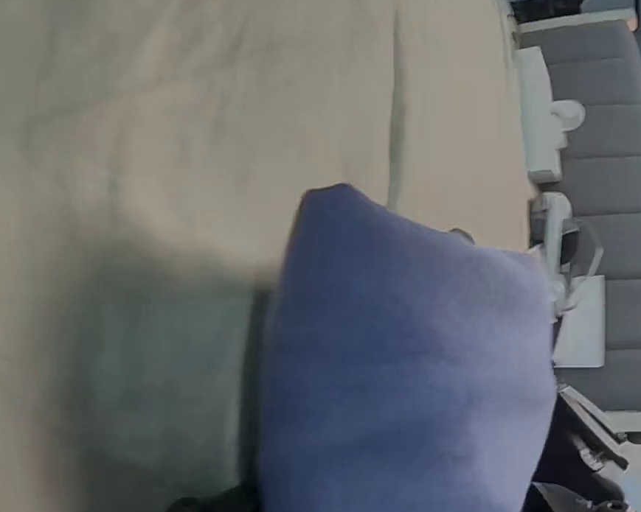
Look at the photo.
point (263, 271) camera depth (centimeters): 11.0
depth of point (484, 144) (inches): 15.5
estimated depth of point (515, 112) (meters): 0.706
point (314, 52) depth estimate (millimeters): 134
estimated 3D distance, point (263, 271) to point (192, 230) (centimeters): 2.5
